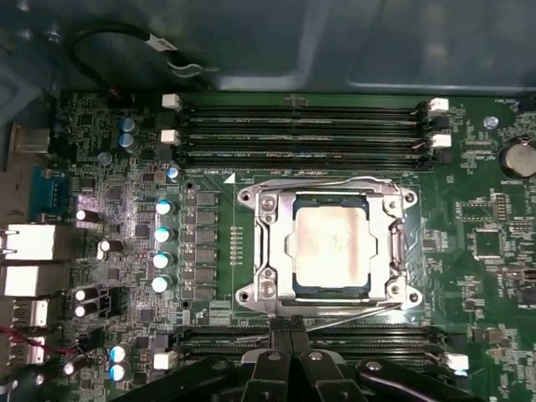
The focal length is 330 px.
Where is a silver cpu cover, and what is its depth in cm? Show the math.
Position in the image: (332, 246)
Edges: (255, 249), (405, 244)
Size in the image = √((405 − 255)² + (249 − 244)²) = 150 px
Actual size ≈ 8.2 cm
Distance from the camera = focal length × actual size ÷ size in the image = 330 × 8.2 ÷ 150 = 18.0 cm
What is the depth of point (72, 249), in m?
0.17
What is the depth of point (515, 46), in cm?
15.5
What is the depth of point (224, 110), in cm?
19.2
